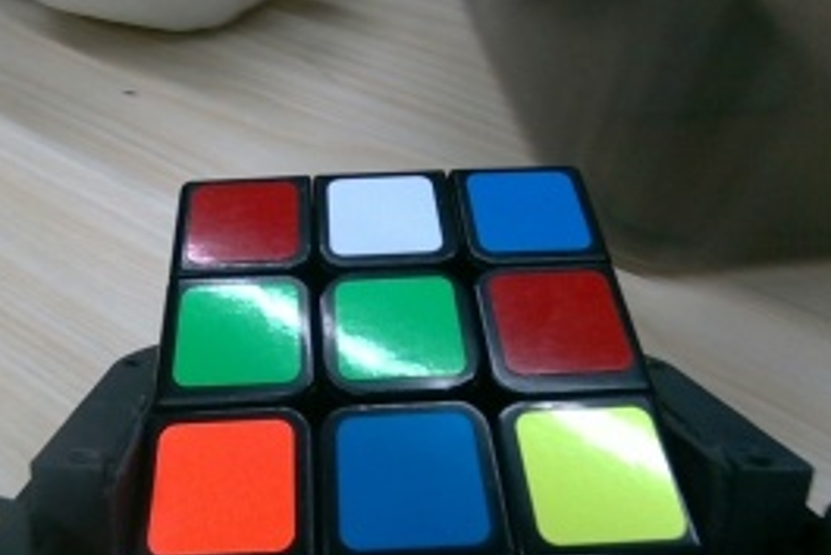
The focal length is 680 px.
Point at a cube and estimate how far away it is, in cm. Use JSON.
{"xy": [415, 518], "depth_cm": 5.9}
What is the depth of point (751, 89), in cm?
14.2
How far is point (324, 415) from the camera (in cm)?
6.8
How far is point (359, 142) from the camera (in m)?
0.231
